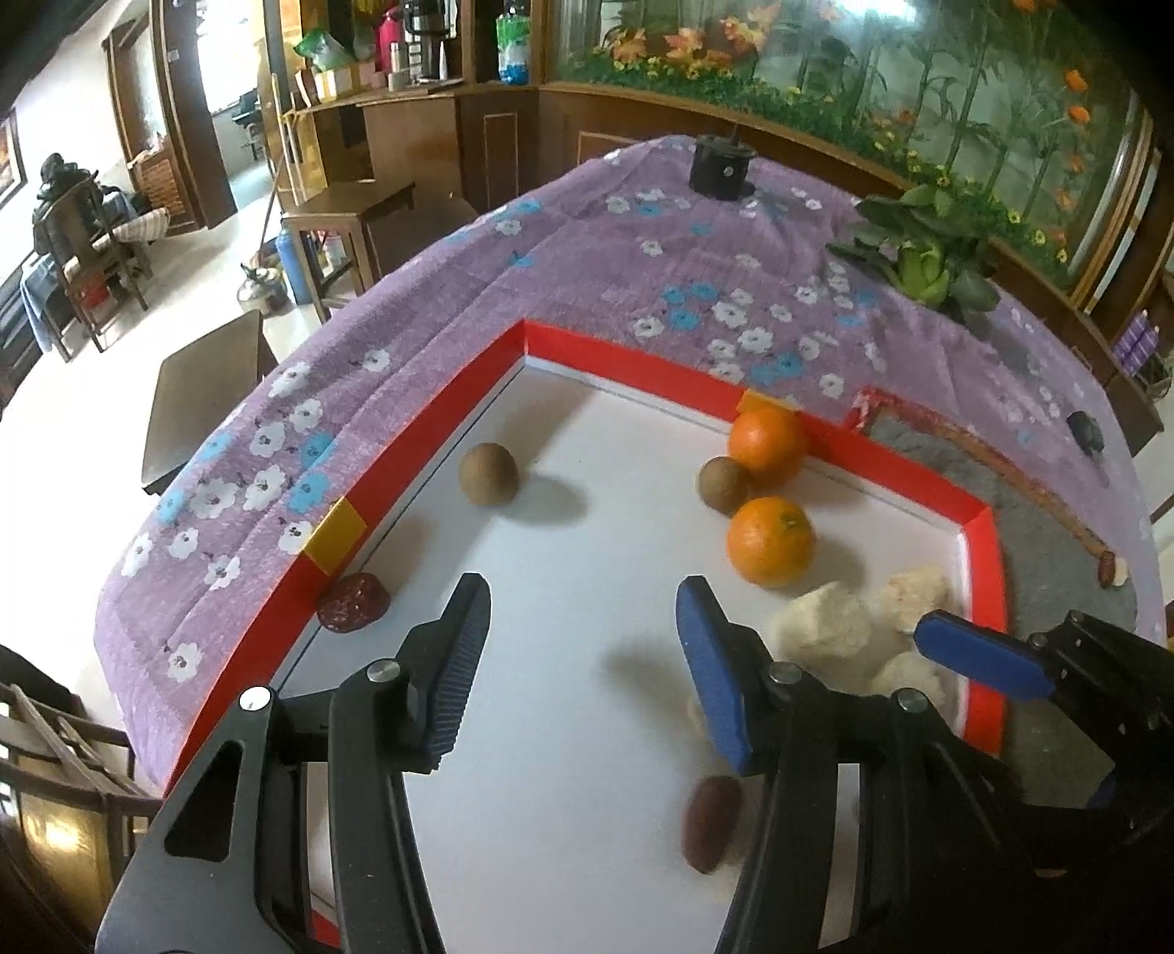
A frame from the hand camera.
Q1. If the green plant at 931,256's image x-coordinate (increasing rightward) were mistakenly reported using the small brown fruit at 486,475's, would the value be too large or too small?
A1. Too small

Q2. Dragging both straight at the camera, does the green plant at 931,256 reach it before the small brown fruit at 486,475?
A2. No

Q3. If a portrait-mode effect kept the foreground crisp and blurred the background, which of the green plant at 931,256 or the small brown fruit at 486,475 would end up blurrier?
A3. The green plant

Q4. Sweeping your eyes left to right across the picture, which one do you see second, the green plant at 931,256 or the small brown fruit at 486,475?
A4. The green plant

